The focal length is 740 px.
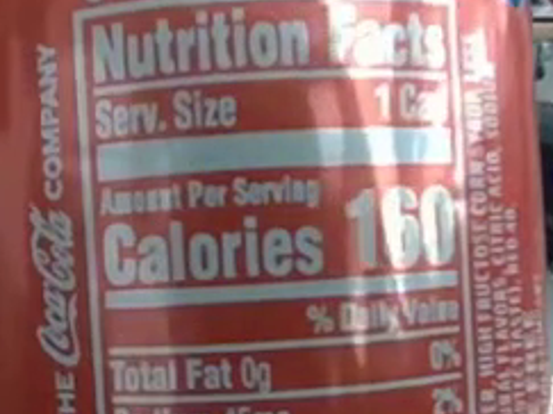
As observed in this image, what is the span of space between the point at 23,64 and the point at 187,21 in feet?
0.044

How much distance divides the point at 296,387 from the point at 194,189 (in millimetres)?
17

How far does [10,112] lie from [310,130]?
0.078 ft

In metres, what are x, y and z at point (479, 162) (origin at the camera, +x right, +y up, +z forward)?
(0.016, 0.003, 0.063)

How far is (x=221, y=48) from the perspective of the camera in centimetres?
5.6

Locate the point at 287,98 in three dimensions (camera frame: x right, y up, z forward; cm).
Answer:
(0.1, 0.8, 5.7)

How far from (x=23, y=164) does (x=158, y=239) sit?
0.042 feet

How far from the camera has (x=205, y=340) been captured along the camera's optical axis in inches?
2.16

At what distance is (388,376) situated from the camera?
0.188 ft

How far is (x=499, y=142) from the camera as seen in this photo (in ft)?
0.215

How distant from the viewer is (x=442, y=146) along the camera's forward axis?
0.062 m

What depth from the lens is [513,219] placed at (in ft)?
0.214

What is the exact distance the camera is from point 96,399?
0.181ft

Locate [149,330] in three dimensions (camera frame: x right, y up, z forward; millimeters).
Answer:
(-10, -9, 55)

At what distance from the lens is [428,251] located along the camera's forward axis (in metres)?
0.060

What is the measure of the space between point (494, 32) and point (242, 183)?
27 millimetres

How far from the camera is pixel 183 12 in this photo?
5.6 centimetres

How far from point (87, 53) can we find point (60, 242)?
0.015m
